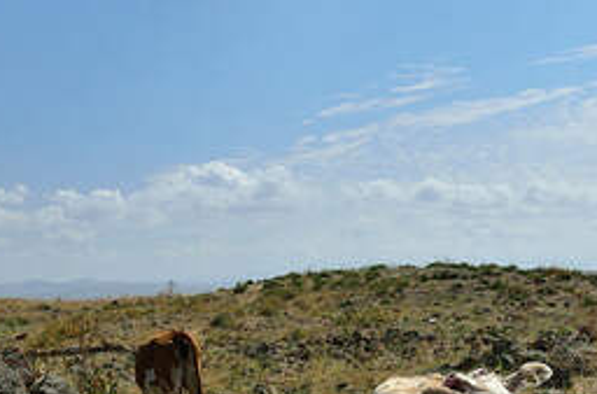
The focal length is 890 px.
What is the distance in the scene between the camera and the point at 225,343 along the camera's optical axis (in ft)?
57.9

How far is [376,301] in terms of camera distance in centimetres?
2242

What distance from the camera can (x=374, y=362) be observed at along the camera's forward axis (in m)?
15.0

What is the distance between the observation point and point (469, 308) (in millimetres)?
21167

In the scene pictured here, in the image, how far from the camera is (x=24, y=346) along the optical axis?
55.3 ft

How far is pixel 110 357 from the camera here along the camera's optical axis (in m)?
15.1

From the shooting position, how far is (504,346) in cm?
1468

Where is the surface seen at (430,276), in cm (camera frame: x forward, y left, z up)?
(2605, -381, -236)

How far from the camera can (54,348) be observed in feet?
49.6

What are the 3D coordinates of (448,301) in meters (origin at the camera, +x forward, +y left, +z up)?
(22.16, -3.71, -2.64)

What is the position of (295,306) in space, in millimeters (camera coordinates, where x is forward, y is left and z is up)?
(22556, 104, -2828)

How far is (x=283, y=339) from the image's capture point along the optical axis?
1784 centimetres
